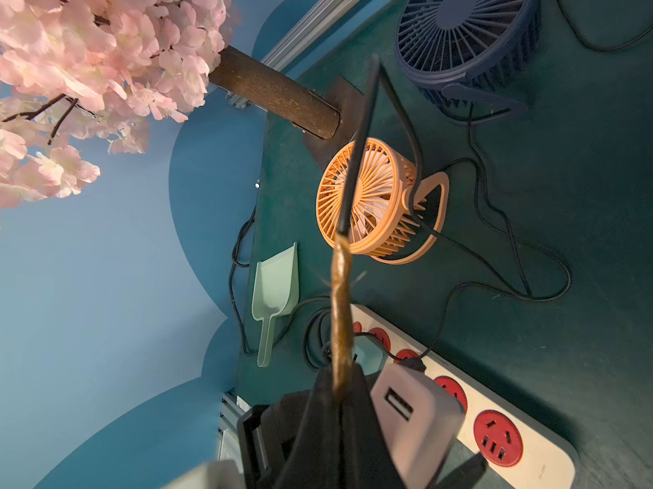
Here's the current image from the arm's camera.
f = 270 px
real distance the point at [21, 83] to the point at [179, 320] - 49.4cm.
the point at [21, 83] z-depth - 25.2cm.
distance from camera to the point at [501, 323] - 27.4cm.
